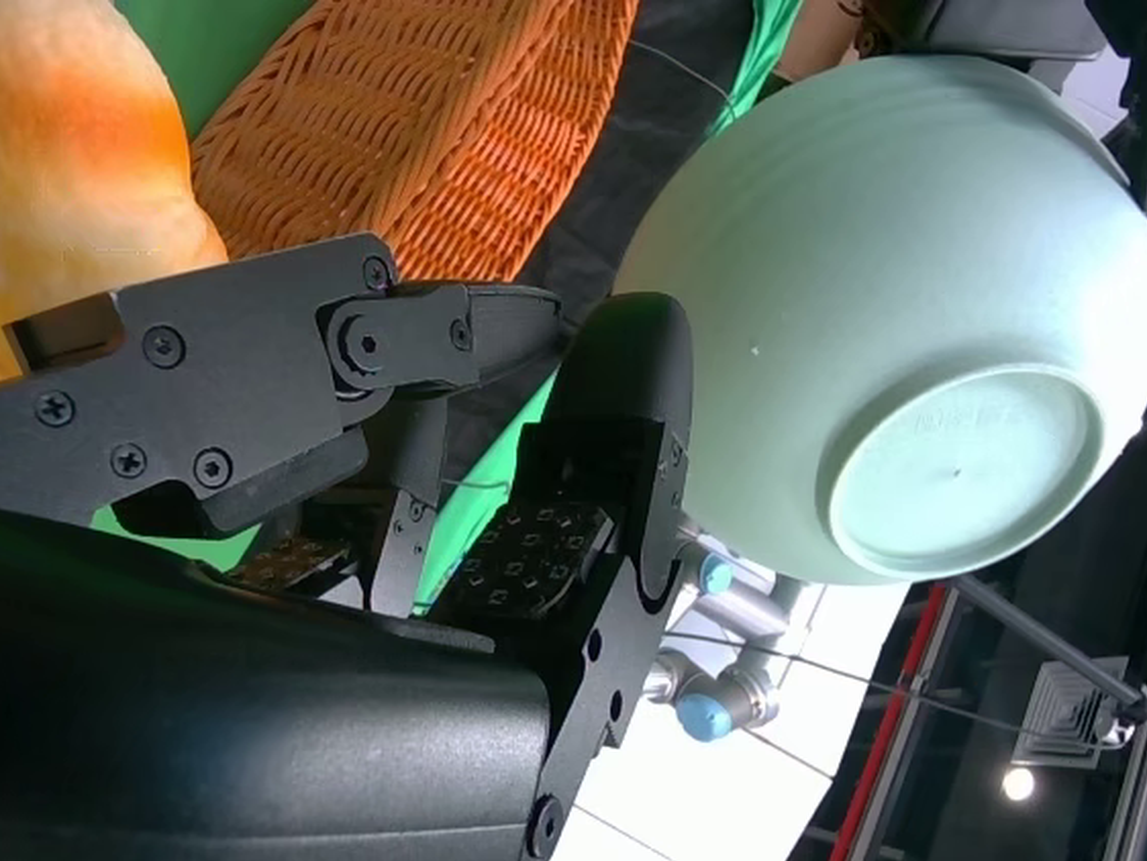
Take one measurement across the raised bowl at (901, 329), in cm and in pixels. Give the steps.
Actual span ≈ 17.3 cm
Edges: (824, 75), (982, 566)
Span in pixels = sqrt((982 - 824)^2 + (566 - 75)^2) = 516 px
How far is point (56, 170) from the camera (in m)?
0.122
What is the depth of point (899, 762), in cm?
387.0
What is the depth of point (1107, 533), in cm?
328.4
